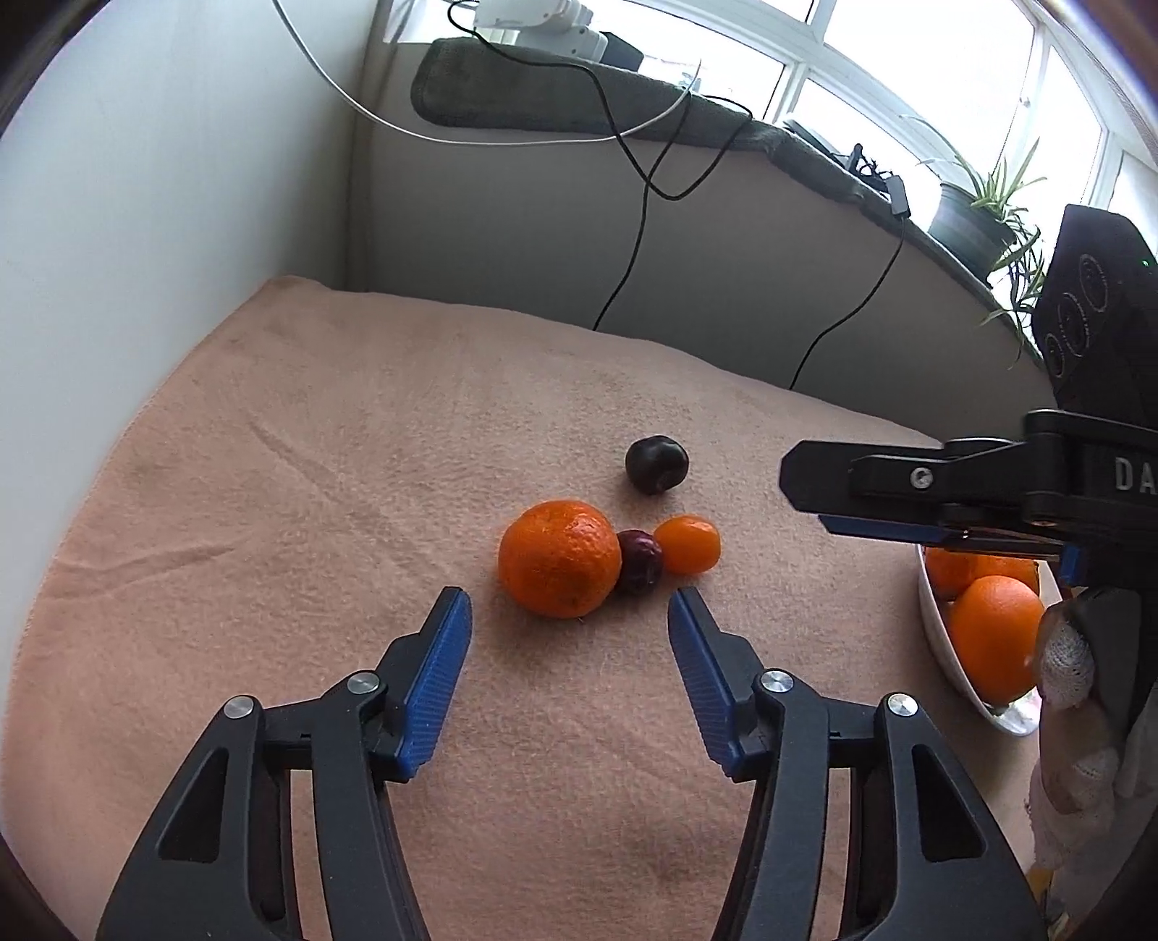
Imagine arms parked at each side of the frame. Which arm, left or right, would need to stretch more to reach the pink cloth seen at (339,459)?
right
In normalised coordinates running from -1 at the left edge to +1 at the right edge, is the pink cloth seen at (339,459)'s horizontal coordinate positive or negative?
negative
